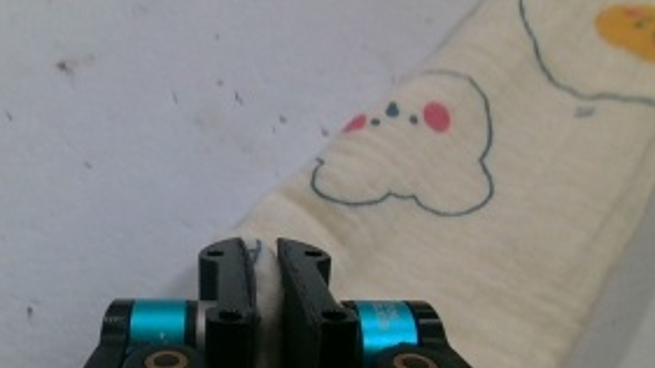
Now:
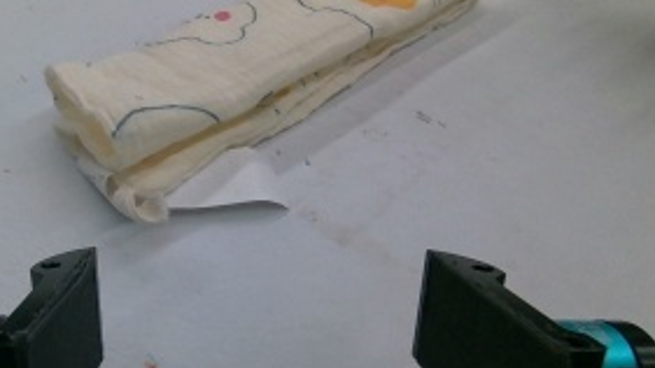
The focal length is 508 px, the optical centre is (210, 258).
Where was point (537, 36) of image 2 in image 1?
out of view
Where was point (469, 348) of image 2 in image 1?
on the gripper
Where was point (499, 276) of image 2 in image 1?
on the gripper
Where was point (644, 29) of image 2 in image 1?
out of view
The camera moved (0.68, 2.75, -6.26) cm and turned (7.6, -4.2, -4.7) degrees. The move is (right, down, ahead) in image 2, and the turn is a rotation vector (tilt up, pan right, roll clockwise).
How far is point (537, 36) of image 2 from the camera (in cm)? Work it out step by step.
In image 1: out of view, so can't triangulate
Depth by eye ~ 31.2 cm
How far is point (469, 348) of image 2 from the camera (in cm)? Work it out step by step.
In image 1: it moves with the camera, so can't triangulate
Depth by eye ~ 8.7 cm
